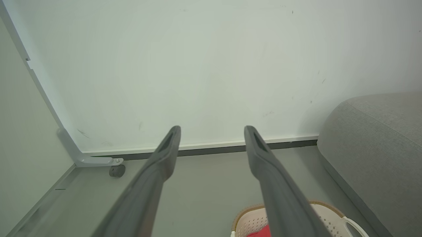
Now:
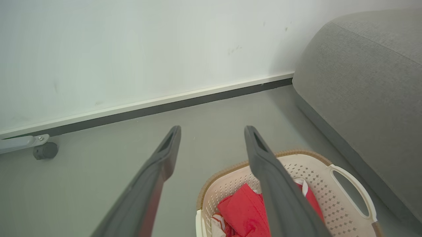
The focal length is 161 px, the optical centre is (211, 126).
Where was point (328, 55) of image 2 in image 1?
[343, 127]
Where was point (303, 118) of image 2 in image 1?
[328, 177]
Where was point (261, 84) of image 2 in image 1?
[290, 142]
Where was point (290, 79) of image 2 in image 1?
[315, 140]
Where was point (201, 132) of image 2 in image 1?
[234, 176]
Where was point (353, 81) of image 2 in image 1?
[364, 149]
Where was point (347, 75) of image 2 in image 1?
[359, 144]
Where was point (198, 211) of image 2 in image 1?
[232, 232]
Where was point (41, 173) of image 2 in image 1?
[109, 187]
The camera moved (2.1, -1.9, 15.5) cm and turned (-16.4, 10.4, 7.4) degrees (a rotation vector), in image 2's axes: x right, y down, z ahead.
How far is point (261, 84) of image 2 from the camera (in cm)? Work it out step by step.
In image 1: (290, 142)
Lens distortion: small
With the camera's turn undone = (290, 142) rotated by (16.4, -10.4, -7.4) degrees = (256, 88)
Disparity in x = 256 - 261 = -5 px, too small to triangulate
Depth ≈ 68.2 cm
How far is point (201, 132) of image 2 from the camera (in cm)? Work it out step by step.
In image 1: (234, 176)
Lens distortion: small
With the camera's turn undone = (234, 176) rotated by (16.4, -10.4, -7.4) degrees = (207, 127)
Disparity in x = 207 - 201 = 6 px, too small to triangulate
Depth ≈ 58.4 cm
